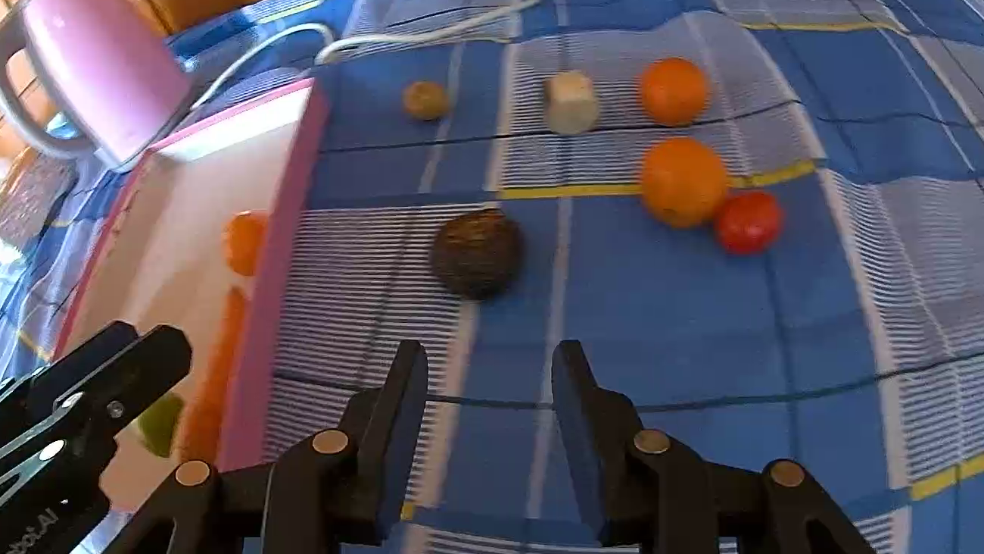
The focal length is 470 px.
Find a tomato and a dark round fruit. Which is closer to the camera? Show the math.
Tomato: at (748, 221), depth ≈ 16.8 cm
Dark round fruit: at (475, 251), depth ≈ 19.1 cm
Comparison: 16.8 < 19.1
Answer: tomato
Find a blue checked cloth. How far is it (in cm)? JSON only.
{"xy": [876, 306], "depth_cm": 13.7}
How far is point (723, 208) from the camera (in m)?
0.177
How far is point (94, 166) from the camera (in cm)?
46.6
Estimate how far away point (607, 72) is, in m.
0.277
